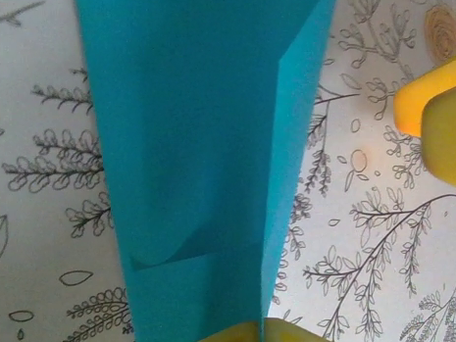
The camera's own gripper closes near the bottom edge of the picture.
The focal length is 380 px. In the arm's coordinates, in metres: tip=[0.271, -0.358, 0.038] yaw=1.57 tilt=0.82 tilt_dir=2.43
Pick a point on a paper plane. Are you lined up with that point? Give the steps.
Paper plane: pixel (193, 111)
Going straight down, the gripper lands at: (230, 329)
Gap right in the image ~ -0.011 m
Gap up in the image ~ 0.062 m
Image right, in the arm's axes = (cos(yaw), sin(yaw)) = (cos(1.57), sin(1.57)) = (0.001, 1.000)
Image up, in the arm's axes = (-sin(yaw), cos(yaw)) = (-1.000, 0.001)
Move = gap right * image right + gap up * image up = -0.011 * (0.001, 1.000) + 0.062 * (-1.000, 0.001) = (-0.062, -0.011) m
Goal = tip + move = (0.271, -0.358) + (-0.062, -0.011) = (0.209, -0.369) m
Length of the move = sqrt((-0.062)**2 + (-0.011)**2) = 0.063 m
Lined up (within 0.02 m)? 0.063 >= 0.02, so no
